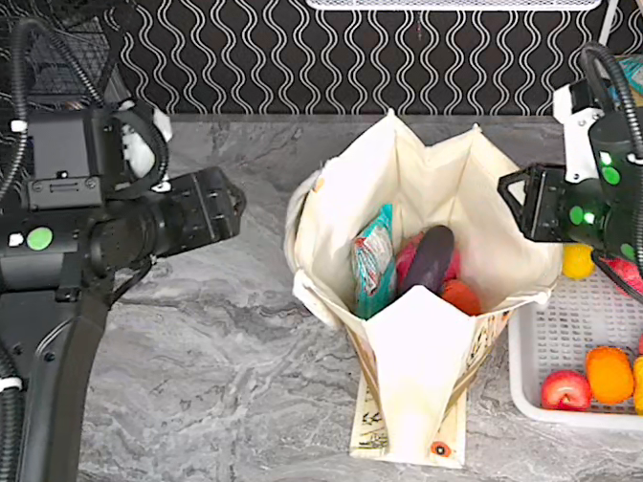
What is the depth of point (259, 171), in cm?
116.3
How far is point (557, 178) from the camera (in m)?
0.610
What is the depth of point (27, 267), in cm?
45.5
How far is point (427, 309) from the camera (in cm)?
68.8
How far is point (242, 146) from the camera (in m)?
1.196
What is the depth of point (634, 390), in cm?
88.1
